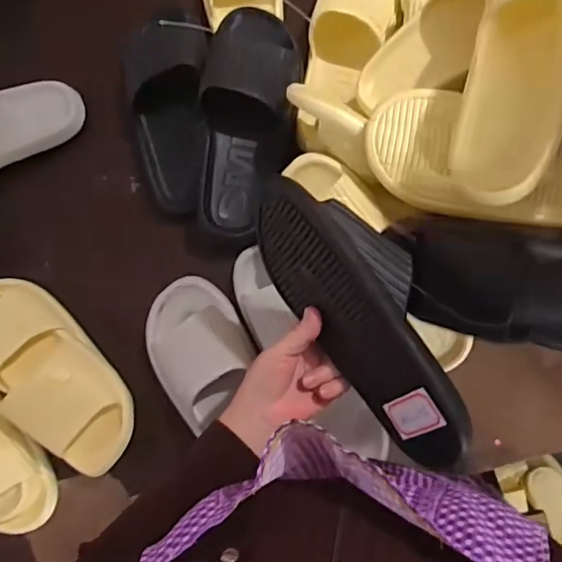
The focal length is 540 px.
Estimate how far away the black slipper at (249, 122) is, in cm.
62.0
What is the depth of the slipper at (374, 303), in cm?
47.2
